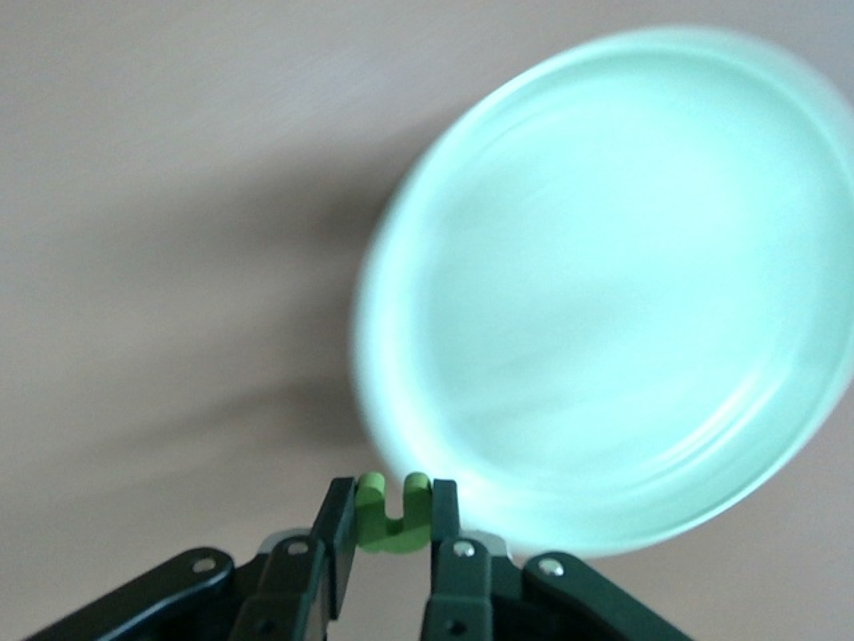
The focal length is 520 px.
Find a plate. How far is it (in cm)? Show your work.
Position in the image: (601, 293)
Opposite edges: (603, 40), (603, 554)
Size in the image = 554 - 40 = 514 px
True size ≈ 19.7 cm
Depth = focal length * true size / size in the image = 520 * 19.7 / 514 = 19.9 cm
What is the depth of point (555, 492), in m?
0.225
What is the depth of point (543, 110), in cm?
17.6
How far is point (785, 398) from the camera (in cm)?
21.9
